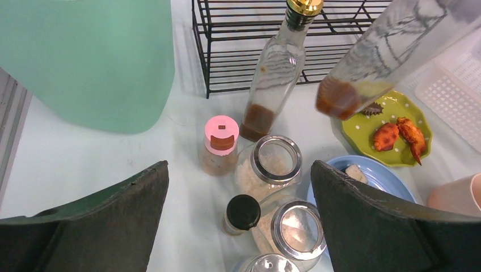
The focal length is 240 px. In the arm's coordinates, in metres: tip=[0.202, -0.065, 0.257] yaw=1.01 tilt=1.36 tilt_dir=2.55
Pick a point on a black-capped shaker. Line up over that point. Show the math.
Black-capped shaker: pixel (243, 212)
Spot straight below the gripper: (223, 217)
Offset right in the picture ≈ 0.021 m
Offset up in the picture ≈ 0.002 m
Picture right, in the arm's axes = (cos(yaw), sin(yaw)) = (cos(1.01), sin(1.01)) = (0.532, 0.847)
Picture up, in the arm's axes = (-sin(yaw), cos(yaw)) = (-0.847, 0.532)
Move = offset right × picture right + offset up × picture up = 0.021 × (0.532, 0.847) + 0.002 × (-0.847, 0.532) = (0.009, 0.019) m
Goal = tip + move = (0.202, -0.065) + (0.009, 0.019) = (0.211, -0.046) m
Length of the move = √(0.009² + 0.019²) = 0.021 m
Lined up before moving (within 0.02 m)? 0.021 ≥ 0.02, so no
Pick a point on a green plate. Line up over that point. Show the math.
Green plate: pixel (363, 127)
Spot straight below the gripper: (223, 217)
Offset right in the picture ≈ 0.278 m
Offset up in the picture ≈ 0.190 m
Picture right, in the arm's axes = (cos(yaw), sin(yaw)) = (cos(1.01), sin(1.01)) = (0.532, 0.847)
Picture up, in the arm's axes = (-sin(yaw), cos(yaw)) = (-0.847, 0.532)
Move = offset right × picture right + offset up × picture up = 0.278 × (0.532, 0.847) + 0.190 × (-0.847, 0.532) = (-0.013, 0.337) m
Goal = tip + move = (0.202, -0.065) + (-0.013, 0.337) = (0.189, 0.272) m
Length of the move = √((-0.013)² + 0.337²) = 0.337 m
Lined up before moving (within 0.02 m)? 0.337 ≥ 0.02, so no
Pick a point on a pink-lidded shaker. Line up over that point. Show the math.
Pink-lidded shaker: pixel (220, 145)
Spot straight below the gripper: (223, 217)
Offset right in the picture ≈ -0.008 m
Offset up in the picture ≈ 0.088 m
Picture right, in the arm's axes = (cos(yaw), sin(yaw)) = (cos(1.01), sin(1.01)) = (0.532, 0.847)
Picture up, in the arm's axes = (-sin(yaw), cos(yaw)) = (-0.847, 0.532)
Move = offset right × picture right + offset up × picture up = -0.008 × (0.532, 0.847) + 0.088 × (-0.847, 0.532) = (-0.079, 0.040) m
Goal = tip + move = (0.202, -0.065) + (-0.079, 0.040) = (0.123, -0.025) m
Length of the move = √((-0.079)² + 0.040²) = 0.089 m
Lined up before moving (within 0.02 m)? 0.089 ≥ 0.02, so no
